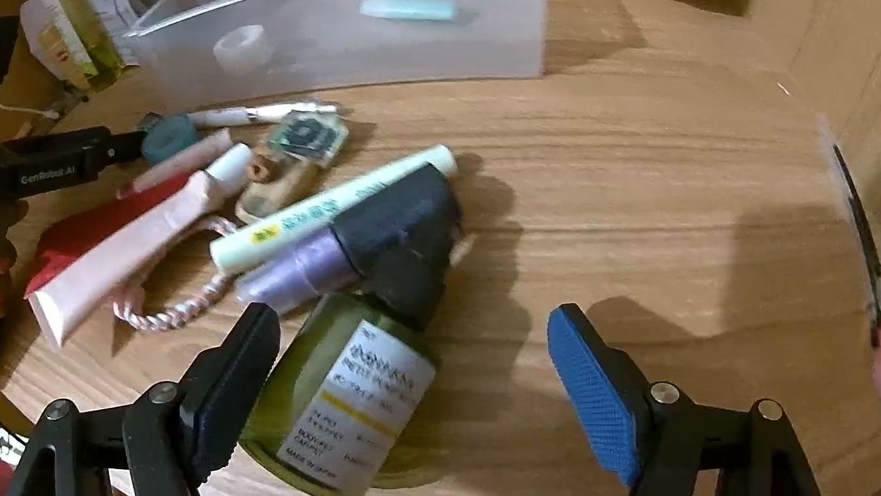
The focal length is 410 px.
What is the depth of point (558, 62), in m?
0.219
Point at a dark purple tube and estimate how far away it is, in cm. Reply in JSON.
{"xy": [314, 268], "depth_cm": 14.0}
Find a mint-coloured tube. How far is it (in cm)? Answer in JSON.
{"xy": [259, 241], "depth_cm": 15.4}
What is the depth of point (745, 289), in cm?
11.8
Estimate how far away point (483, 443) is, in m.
0.111
